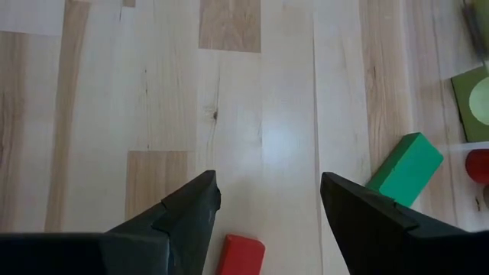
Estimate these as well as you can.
<question>To bring the small red block at (243,249) into the middle of the view after focusing on the green block at (405,173), should I tell the operator to pan left or right?</question>
<answer>left</answer>
<question>Sorting the small red block at (243,249) and the green block at (405,173) by pixel x in descending order, which comes first, the green block at (405,173) or the small red block at (243,249)?</question>
<answer>the green block</answer>
<question>Sorting by position in the frame with the lowest in the image listed first, which of the small red block at (243,249) or the green block at (405,173) comes first?</question>
<answer>the small red block</answer>
<question>In a Cartesian frame with y pointing up over the image, would subtracting the y of the green block at (405,173) from the y of the small red block at (243,249) give a positive or negative number?</question>
<answer>negative</answer>
